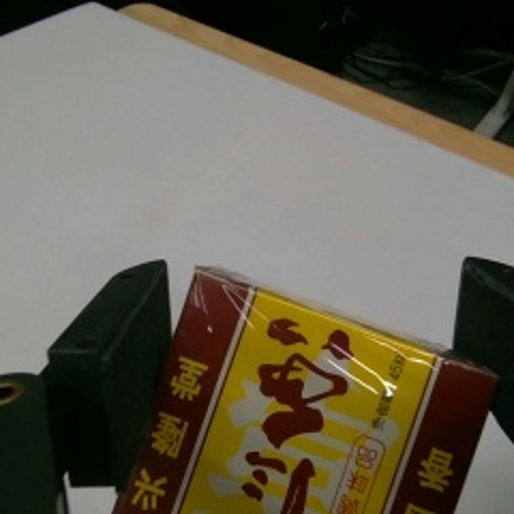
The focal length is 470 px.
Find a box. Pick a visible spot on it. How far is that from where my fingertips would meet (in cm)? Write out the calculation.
Where the fingertips would meet: at (312, 283), depth: about 11.2 cm
Box: at (322, 414), depth: about 7.9 cm
Ahead = object depth - fingertip depth = 7.9 - 11.2 = -3.3 cm
Right of the fingertips: about -0.1 cm
Down from the fingertips: about 2.0 cm
Straight-line distance = sqrt(ahead^2 + right^2 + down^2) = sqrt((-3.3)^2 + (-0.1)^2 + 2.0^2) = 3.9 cm
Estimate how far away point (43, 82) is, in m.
0.41
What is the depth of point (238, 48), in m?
0.52
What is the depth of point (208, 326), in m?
0.08
